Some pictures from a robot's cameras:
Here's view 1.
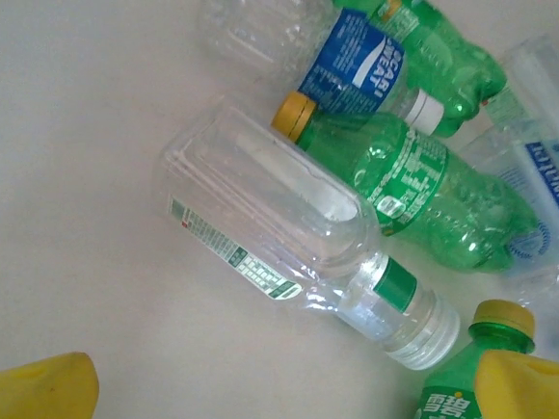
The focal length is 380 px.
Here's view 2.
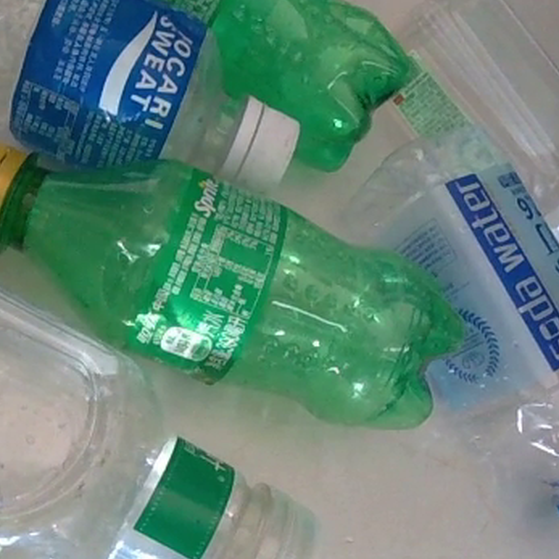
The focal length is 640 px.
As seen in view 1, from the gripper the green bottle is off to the right.
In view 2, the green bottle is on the left.
